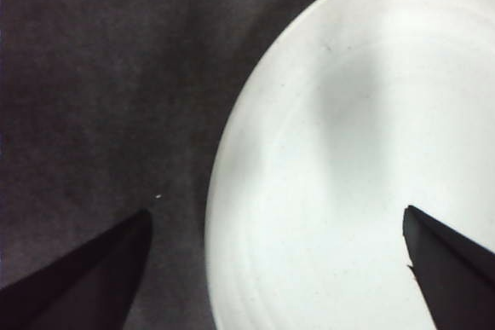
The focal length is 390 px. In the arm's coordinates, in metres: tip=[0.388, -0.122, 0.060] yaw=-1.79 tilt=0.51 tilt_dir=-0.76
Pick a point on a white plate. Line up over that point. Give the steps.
White plate: at (398, 95)
Going straight down, the gripper lands at: (261, 207)
Gap right in the image ≈ 0.064 m
Gap up in the image ≈ 0.046 m
Image right, in the arm's axes = (cos(yaw), sin(yaw)) = (cos(-1.79), sin(-1.79)) = (-0.217, -0.976)
Image up, in the arm's axes = (-sin(yaw), cos(yaw)) = (0.976, -0.217)
Move = gap right * image right + gap up * image up = 0.064 * (-0.217, -0.976) + 0.046 * (0.976, -0.217) = (0.031, -0.072) m
Target = tip + move = (0.388, -0.122) + (0.031, -0.072) = (0.419, -0.194) m
Distance to move = sqrt(0.031^2 + (-0.072)^2) = 0.078 m
Already lined up (within 0.02 m)? 0.078 >= 0.02, so no
